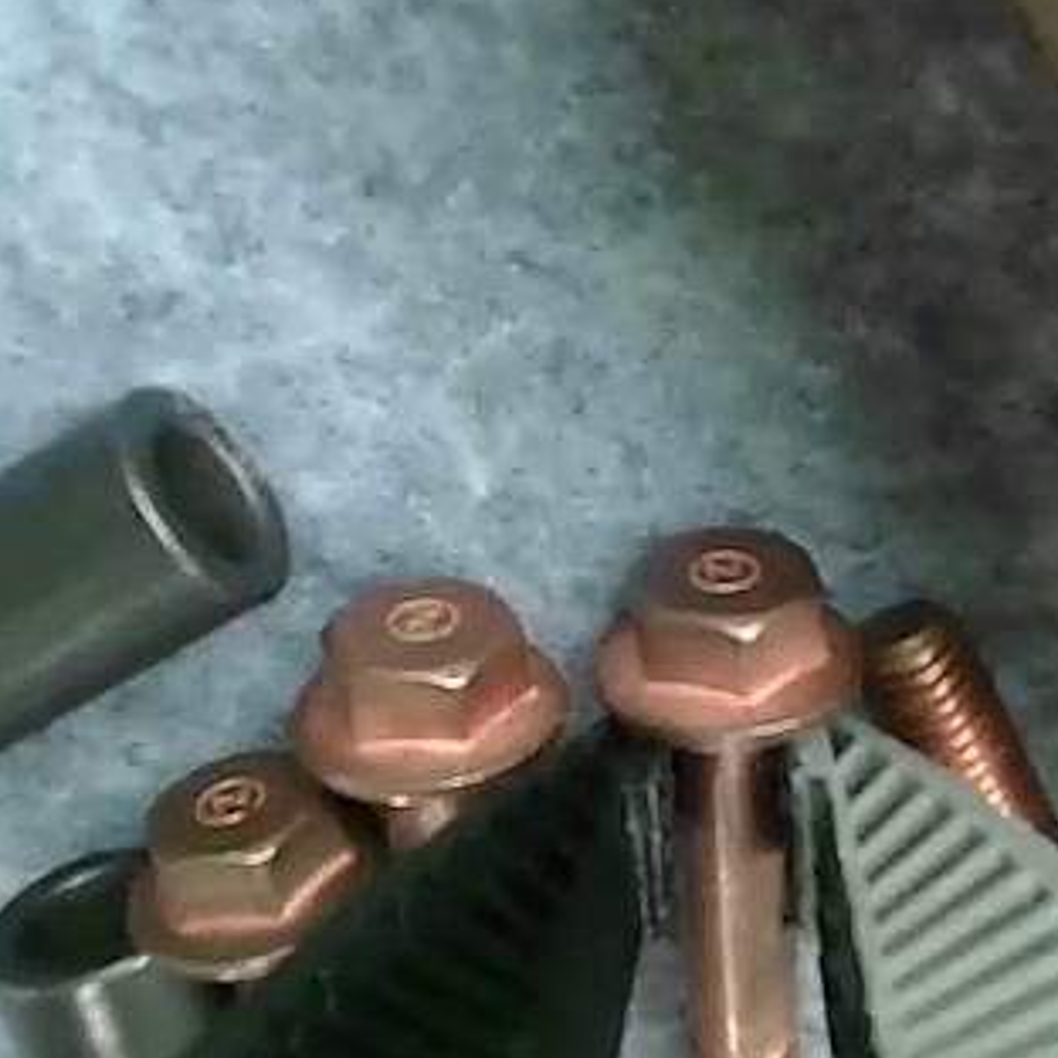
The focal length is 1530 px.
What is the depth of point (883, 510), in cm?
11.8
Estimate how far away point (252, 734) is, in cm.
12.8
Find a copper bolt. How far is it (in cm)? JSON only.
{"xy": [428, 700], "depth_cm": 11.1}
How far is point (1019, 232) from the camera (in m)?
0.109
